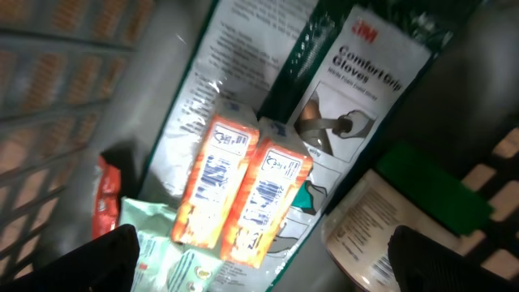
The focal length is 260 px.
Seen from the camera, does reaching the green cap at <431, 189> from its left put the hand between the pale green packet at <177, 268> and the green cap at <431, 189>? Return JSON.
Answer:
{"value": "yes"}
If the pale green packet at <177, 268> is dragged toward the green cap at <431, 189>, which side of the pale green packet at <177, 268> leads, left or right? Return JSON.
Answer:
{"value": "right"}
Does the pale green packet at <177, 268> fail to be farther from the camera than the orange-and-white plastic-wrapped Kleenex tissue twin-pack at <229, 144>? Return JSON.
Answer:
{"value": "no"}
